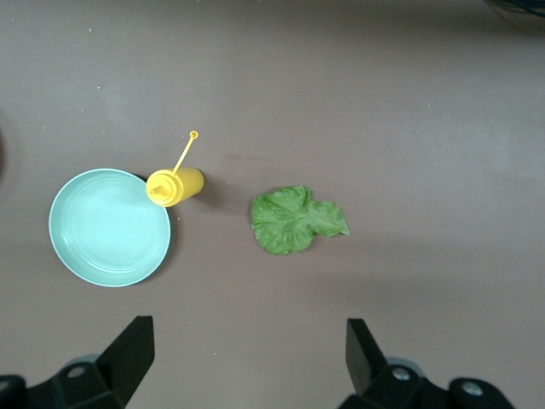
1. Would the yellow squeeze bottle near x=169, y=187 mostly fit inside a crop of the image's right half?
no
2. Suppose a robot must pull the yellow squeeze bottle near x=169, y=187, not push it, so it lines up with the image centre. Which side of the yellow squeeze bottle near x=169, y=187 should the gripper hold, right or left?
right
